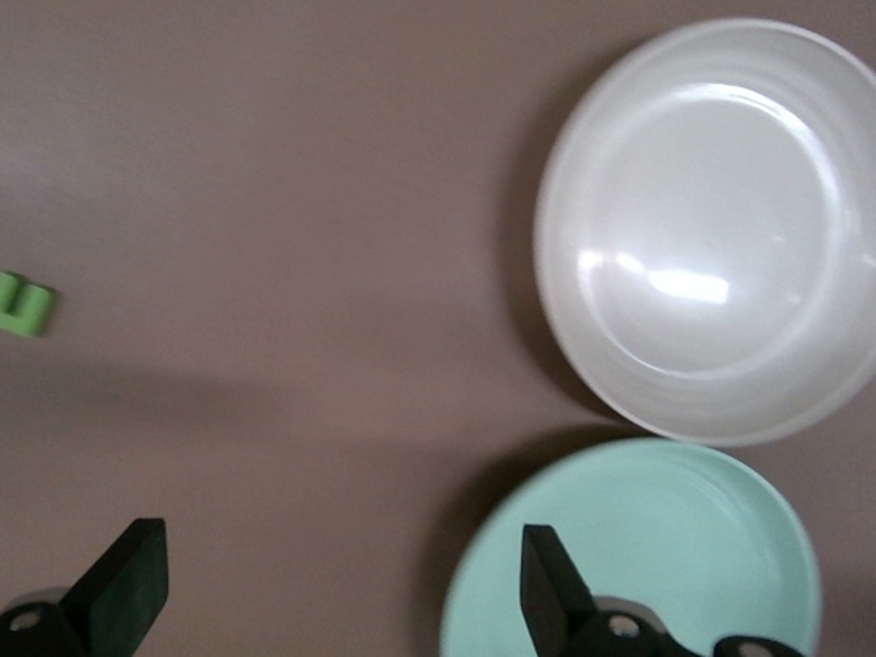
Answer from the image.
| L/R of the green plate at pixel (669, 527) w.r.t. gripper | Right. |
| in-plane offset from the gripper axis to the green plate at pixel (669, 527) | 166mm right / 62mm down. |
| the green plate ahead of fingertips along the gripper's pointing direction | 157mm. |
